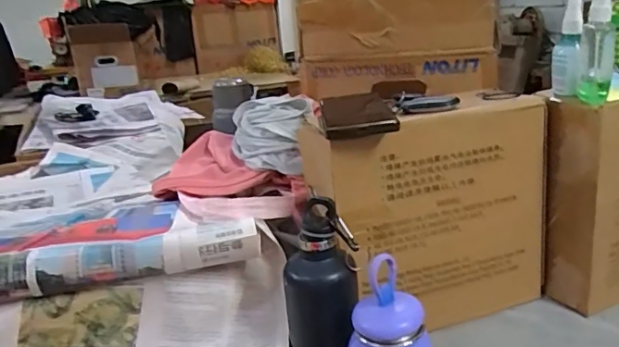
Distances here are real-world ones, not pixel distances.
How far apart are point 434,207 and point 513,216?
11.9cm

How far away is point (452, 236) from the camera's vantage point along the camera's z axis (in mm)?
626

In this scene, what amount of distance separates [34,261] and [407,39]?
0.592 metres

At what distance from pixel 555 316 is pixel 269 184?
0.422 meters

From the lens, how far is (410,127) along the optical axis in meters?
0.581

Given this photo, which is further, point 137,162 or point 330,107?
point 137,162

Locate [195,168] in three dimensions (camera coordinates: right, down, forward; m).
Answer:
(-0.159, -0.008, 0.766)

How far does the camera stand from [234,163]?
29.34 inches

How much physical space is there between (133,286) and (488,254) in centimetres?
41.7

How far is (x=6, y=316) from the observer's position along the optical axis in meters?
0.519

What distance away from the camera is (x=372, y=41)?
837 millimetres

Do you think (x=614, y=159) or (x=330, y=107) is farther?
(x=330, y=107)

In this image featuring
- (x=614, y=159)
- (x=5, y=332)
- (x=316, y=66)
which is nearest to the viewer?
(x=5, y=332)

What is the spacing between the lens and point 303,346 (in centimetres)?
51.2

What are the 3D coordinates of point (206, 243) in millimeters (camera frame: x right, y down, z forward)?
(-99, 68, 524)

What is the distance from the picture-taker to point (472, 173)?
609 mm

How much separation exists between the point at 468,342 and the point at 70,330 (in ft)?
1.438

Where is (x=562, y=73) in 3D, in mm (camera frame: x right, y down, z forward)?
(319, -127, 624)

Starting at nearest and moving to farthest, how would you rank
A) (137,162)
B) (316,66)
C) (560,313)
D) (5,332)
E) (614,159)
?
(5,332)
(614,159)
(560,313)
(316,66)
(137,162)

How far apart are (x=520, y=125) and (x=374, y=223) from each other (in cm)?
21.5

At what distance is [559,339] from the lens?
2.032 ft

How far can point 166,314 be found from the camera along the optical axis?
22.30 inches

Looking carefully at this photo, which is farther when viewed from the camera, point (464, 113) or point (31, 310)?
point (464, 113)
